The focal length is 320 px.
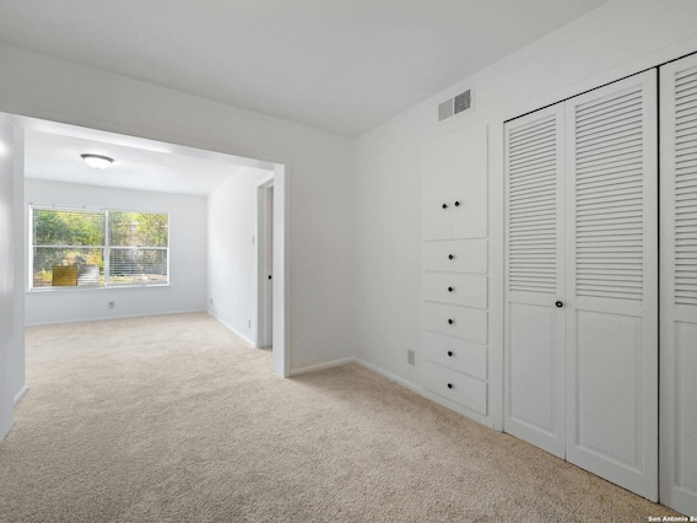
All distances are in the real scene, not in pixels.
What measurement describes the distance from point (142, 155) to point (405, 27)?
13.0 feet

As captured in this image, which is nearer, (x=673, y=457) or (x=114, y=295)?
(x=673, y=457)

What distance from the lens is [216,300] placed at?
6.57 m

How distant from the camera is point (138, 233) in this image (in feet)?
22.3

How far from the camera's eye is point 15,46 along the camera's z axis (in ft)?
7.26

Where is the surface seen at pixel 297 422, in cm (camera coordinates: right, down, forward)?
(-38, 121, 240)

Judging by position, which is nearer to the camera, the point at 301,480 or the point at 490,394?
the point at 301,480

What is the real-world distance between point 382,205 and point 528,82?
1635 millimetres

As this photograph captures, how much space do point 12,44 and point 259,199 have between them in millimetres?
2525

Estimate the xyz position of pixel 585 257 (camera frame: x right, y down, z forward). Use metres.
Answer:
(1.38, -0.02, 1.80)

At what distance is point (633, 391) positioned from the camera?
5.24 feet

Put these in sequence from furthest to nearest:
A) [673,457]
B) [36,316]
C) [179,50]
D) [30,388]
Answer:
[36,316] → [30,388] → [179,50] → [673,457]

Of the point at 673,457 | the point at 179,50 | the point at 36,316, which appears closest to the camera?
the point at 673,457

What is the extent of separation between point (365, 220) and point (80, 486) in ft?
9.69

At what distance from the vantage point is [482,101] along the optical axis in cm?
235

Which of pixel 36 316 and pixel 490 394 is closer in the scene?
pixel 490 394

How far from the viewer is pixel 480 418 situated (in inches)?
91.5

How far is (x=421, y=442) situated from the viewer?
6.88 ft

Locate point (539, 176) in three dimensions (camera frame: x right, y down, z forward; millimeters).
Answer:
(1244, -553, 2023)

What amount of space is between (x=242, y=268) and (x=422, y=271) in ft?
10.9

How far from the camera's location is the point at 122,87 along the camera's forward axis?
2549 mm

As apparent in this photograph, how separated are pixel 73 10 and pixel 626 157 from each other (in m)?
3.19

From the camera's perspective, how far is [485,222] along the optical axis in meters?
2.32
